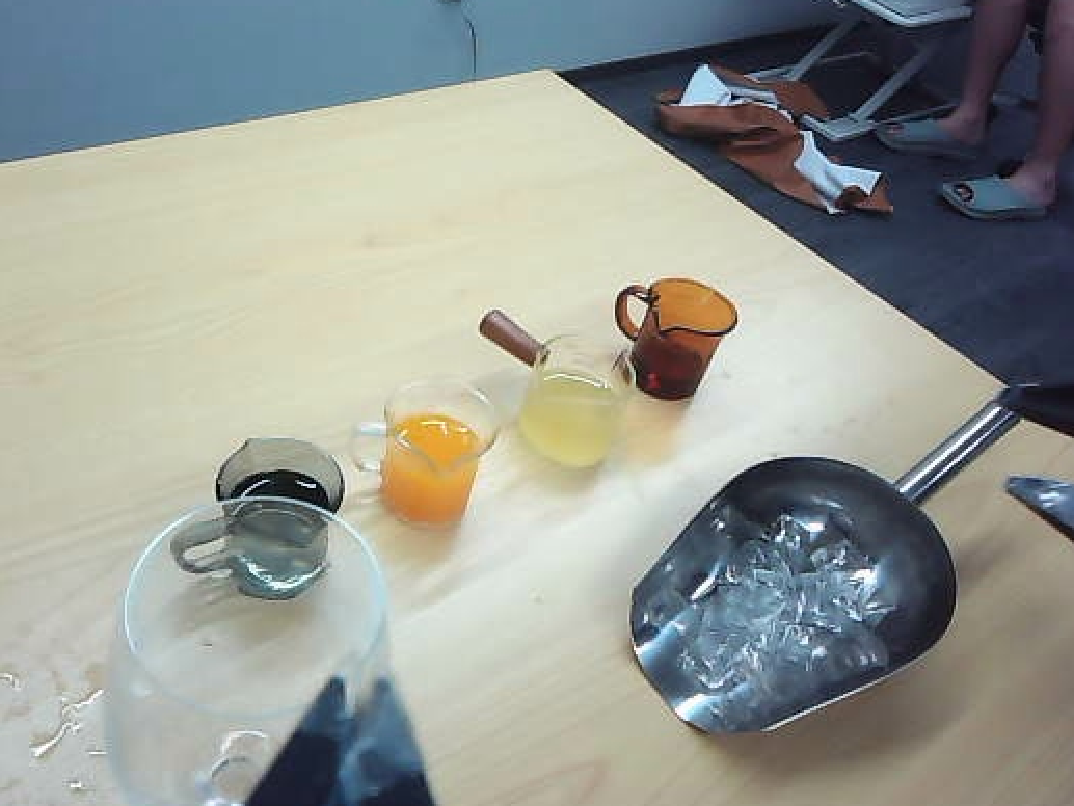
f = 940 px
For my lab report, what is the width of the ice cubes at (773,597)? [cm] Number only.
11.0
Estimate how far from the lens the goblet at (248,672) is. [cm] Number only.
43.3
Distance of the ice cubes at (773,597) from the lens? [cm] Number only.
47.2
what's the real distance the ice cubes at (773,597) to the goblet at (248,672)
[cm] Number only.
25.8
